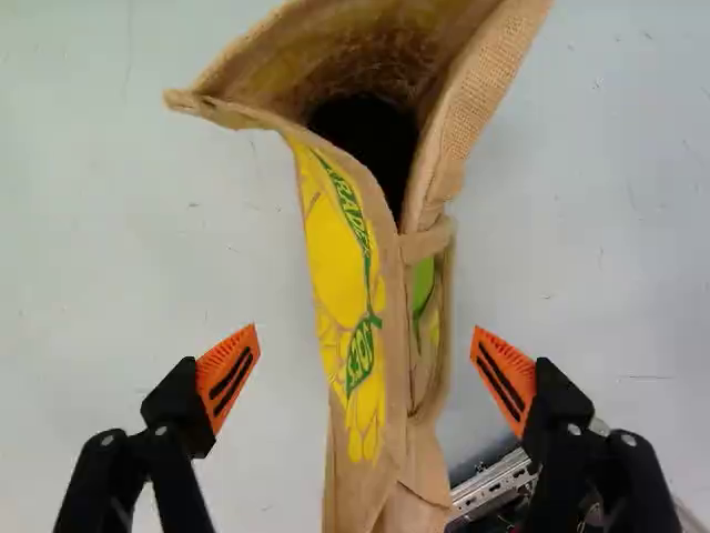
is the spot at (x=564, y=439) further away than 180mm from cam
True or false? False
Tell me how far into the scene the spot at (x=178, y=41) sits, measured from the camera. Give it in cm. The camera is 39.0cm from the spot at (x=178, y=41).
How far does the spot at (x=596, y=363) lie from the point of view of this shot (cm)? Depth: 49.6cm.
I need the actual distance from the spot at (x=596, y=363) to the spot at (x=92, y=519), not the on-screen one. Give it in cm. ~67.6cm
